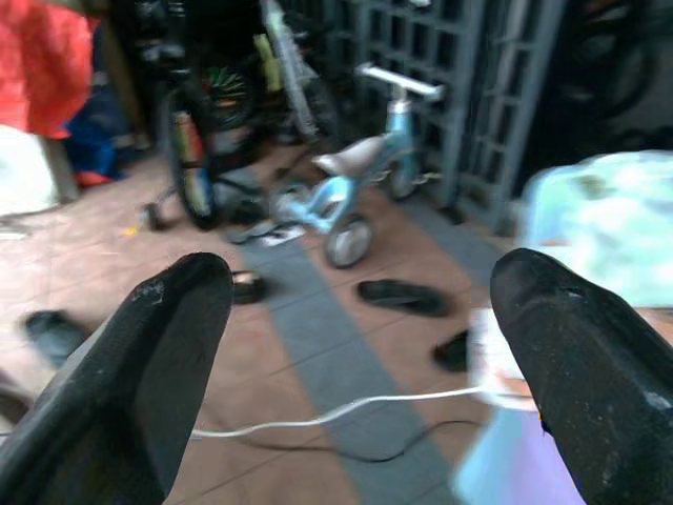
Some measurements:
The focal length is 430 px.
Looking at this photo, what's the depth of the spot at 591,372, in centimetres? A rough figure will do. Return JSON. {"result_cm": 7}
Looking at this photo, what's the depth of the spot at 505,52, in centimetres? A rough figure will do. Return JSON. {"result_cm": 109}
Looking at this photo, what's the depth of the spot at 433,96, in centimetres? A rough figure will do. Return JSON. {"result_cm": 116}
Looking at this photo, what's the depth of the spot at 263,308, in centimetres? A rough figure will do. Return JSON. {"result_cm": 115}
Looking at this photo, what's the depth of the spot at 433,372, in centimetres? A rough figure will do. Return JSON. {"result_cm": 99}
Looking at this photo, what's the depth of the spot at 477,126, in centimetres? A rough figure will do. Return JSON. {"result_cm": 125}
